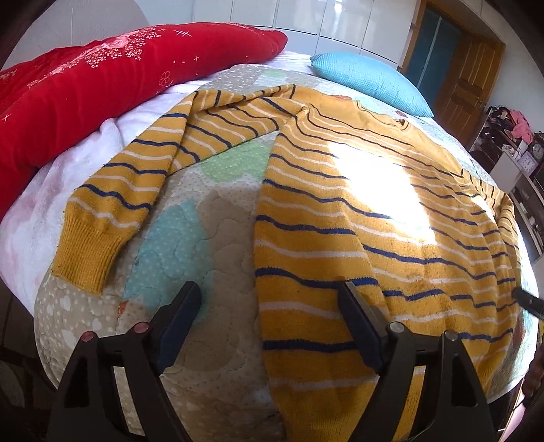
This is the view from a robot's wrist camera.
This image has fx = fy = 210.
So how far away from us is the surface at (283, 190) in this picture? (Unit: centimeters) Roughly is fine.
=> 17 centimeters.
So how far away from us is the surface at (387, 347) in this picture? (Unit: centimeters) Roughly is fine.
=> 6 centimeters.
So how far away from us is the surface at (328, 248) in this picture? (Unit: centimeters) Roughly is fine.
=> 14 centimeters.
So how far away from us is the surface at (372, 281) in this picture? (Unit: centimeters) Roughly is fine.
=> 12 centimeters.
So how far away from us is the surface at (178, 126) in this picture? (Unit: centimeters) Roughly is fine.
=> 19 centimeters.
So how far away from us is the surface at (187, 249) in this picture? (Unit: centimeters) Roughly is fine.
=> 13 centimeters.
